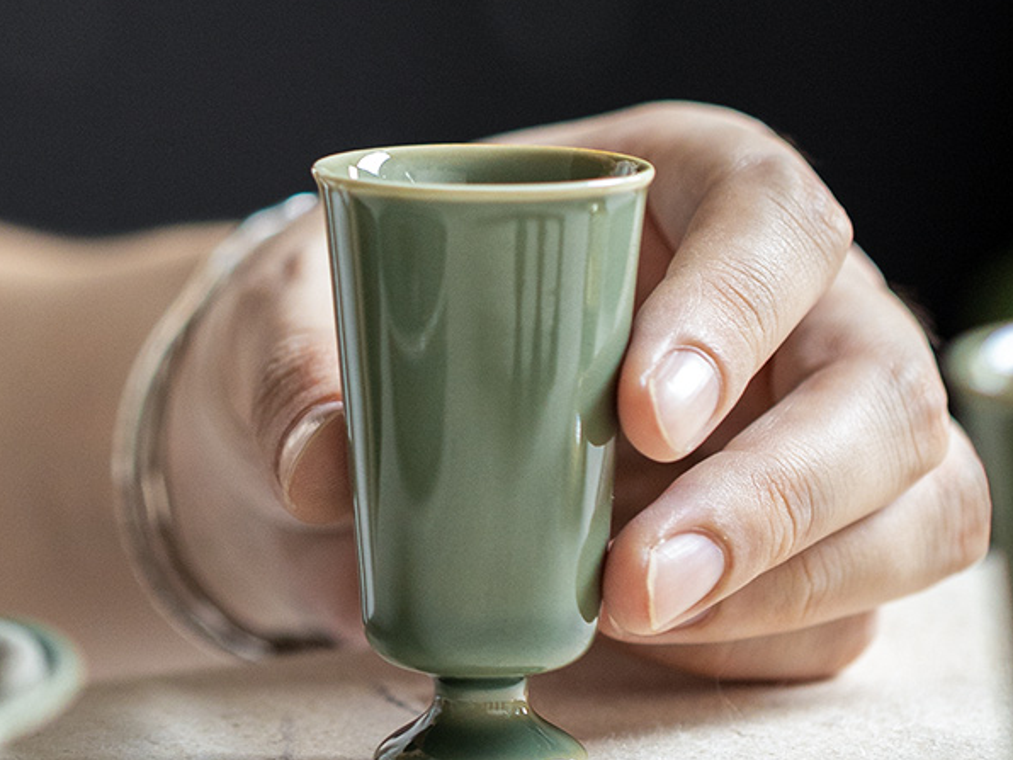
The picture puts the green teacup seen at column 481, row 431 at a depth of 32 cm.
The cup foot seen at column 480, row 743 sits 34 cm from the camera.
